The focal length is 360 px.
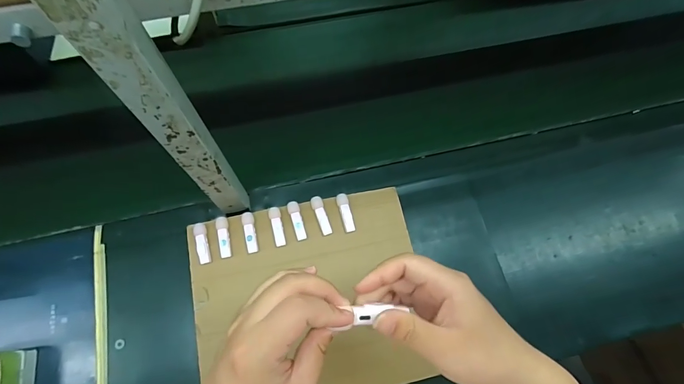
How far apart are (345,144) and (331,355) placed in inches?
18.38

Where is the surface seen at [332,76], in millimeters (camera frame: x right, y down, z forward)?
(-21, -265, 821)

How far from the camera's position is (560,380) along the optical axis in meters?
0.25

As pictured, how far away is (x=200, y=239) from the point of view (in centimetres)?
55.8

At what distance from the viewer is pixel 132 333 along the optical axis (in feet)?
1.96

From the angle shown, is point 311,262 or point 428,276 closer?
point 428,276

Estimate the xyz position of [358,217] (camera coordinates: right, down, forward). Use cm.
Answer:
(2.7, 4.2, 59.1)

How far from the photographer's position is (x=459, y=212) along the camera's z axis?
2.270 ft

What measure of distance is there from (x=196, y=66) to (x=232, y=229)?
0.40m

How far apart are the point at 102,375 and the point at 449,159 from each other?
2.303 feet

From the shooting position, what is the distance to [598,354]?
1180 mm

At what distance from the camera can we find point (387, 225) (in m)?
0.59

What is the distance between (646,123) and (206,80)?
0.94 metres

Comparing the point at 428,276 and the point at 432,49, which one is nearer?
the point at 428,276

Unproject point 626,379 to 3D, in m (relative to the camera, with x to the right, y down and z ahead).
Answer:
(0.874, 0.577, 1.101)

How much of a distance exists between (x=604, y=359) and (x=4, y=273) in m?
1.59

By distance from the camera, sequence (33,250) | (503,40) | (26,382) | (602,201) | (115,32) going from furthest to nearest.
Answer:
(503,40) > (602,201) > (33,250) > (26,382) > (115,32)

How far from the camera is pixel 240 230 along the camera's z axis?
0.57 m

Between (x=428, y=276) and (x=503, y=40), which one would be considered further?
(x=503, y=40)

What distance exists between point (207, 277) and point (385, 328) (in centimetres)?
39.7

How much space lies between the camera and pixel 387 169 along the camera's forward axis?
0.72 meters

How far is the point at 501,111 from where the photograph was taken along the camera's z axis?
0.79m

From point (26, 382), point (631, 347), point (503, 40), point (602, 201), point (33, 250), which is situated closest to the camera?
point (26, 382)
